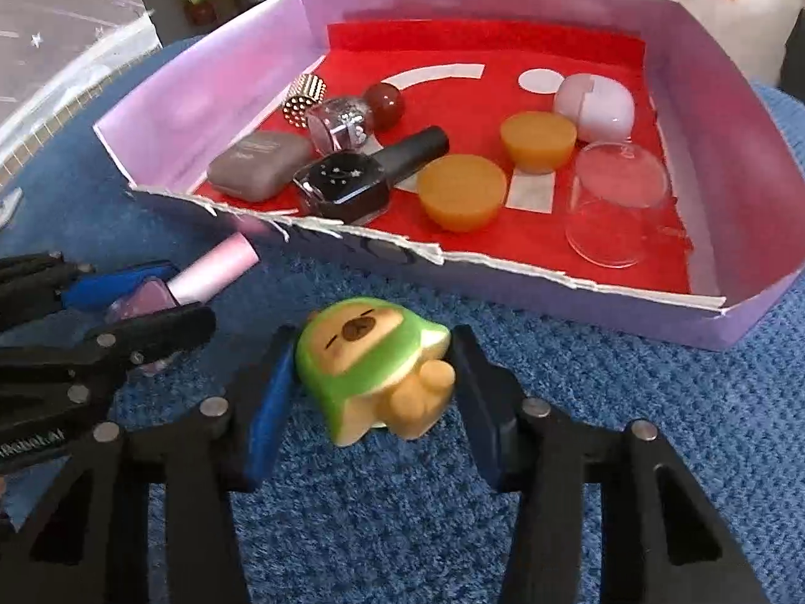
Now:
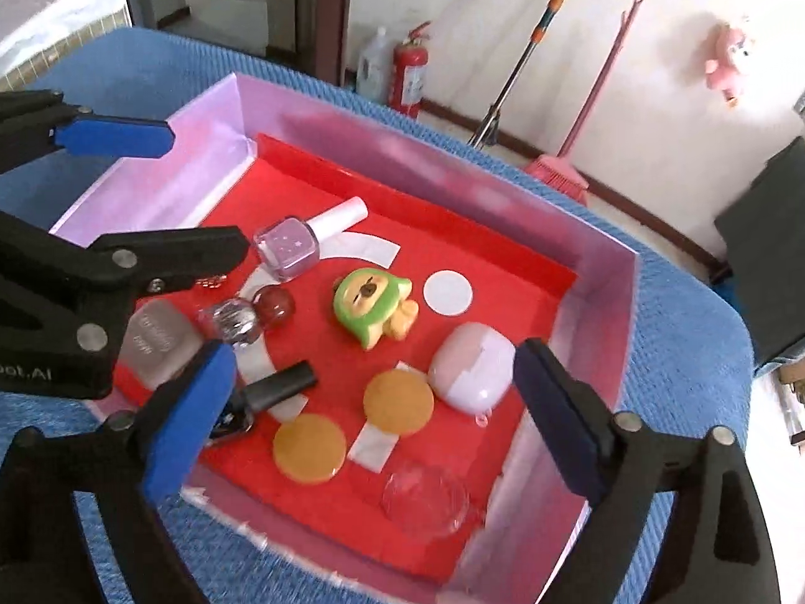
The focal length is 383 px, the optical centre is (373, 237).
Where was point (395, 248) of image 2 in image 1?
[480, 66]
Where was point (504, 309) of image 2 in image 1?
hidden
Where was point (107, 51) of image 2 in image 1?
[157, 59]
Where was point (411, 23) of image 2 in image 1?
hidden
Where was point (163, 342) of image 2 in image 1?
[262, 148]
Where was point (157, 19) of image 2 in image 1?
hidden
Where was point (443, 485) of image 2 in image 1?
[626, 214]
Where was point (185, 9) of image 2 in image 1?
hidden
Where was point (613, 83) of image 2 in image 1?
hidden
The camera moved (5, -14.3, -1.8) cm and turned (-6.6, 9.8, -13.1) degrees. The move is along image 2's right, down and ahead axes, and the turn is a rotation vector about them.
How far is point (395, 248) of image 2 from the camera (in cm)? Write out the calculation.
Same point in image 1: (480, 66)
Lens distortion: too large to triangulate
Depth by eye ≈ 26.3 cm
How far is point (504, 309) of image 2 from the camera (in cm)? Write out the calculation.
Same point in image 1: hidden, so can't triangulate
Depth by eye ≈ 24.0 cm
